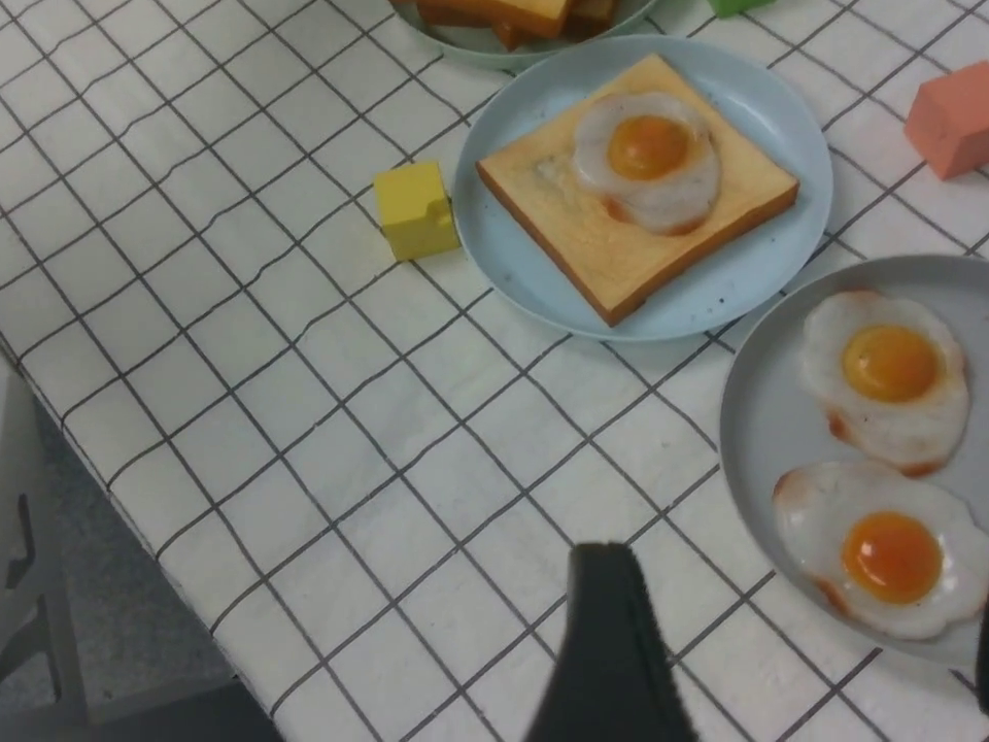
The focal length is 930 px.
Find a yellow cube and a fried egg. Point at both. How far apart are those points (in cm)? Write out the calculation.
Yellow cube: pixel (411, 192), depth ≈ 47.6 cm
Fried egg: pixel (645, 153), depth ≈ 46.8 cm
Offset across the image ≈ 11.9 cm
Depth offset = 47.6 - 46.8 = 0.8 cm
Straight-line distance = √(offset across the image² + depth offset²) = √(11.9² + 0.8²) = 11.9 cm
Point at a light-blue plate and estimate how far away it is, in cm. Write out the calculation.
Location: (736, 279)
Edges: (453, 210), (830, 165)
Apparent size = √((830 - 453)² + (210 - 165)²) = 380 px
Actual size ≈ 18.8 cm
Depth = focal length · actual size / apparent size = 930 · 18.8 / 380 = 46.0 cm
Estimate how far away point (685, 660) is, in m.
0.39
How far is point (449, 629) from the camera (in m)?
0.41
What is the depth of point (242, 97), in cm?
56.9
